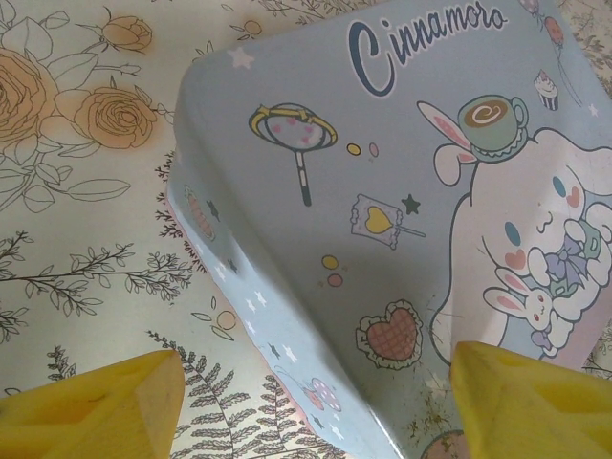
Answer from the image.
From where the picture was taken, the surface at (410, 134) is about 10 centimeters away.
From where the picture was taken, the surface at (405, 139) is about 10 centimeters away.
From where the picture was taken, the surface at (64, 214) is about 13 centimeters away.
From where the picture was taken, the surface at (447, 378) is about 9 centimeters away.
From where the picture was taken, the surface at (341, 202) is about 9 centimeters away.
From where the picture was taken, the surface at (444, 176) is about 11 centimeters away.
